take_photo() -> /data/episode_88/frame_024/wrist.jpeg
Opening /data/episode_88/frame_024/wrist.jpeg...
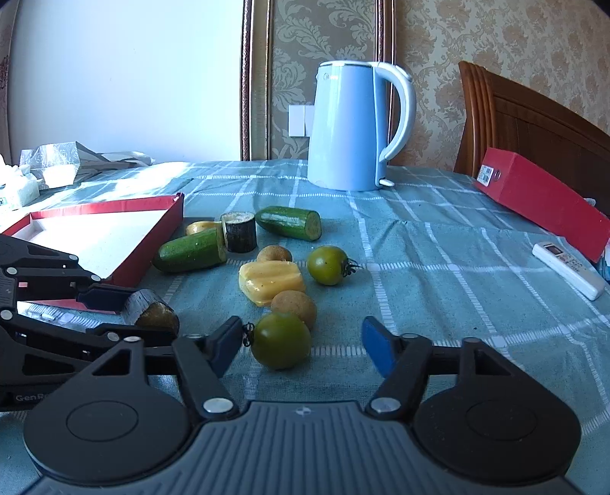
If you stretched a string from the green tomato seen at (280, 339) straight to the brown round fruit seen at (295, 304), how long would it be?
around 34 mm
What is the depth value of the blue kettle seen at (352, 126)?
around 441 mm
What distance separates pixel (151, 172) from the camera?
around 616 mm
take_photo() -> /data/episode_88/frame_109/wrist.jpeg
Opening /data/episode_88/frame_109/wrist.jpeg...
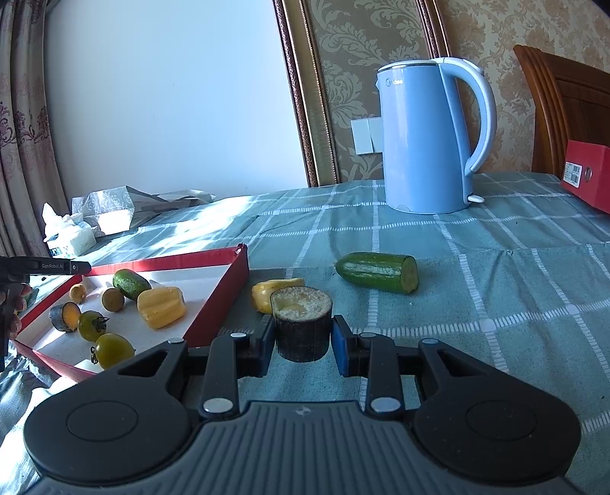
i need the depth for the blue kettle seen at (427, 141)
around 357 mm
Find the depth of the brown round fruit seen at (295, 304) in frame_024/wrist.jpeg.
around 184 mm
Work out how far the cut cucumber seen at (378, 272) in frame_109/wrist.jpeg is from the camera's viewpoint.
around 238 mm
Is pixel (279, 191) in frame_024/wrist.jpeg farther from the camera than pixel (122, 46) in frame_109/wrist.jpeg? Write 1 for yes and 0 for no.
0
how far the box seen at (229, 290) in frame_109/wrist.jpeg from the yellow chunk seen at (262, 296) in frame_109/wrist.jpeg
around 41 mm
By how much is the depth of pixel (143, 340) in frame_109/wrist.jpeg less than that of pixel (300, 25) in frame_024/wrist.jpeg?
353 mm
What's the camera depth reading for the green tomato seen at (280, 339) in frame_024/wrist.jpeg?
around 155 mm
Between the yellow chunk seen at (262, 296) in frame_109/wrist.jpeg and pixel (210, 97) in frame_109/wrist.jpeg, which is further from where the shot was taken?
pixel (210, 97) in frame_109/wrist.jpeg
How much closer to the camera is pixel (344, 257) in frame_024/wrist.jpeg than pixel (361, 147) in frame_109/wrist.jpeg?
432 mm
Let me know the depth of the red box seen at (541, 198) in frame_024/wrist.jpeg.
around 360 mm
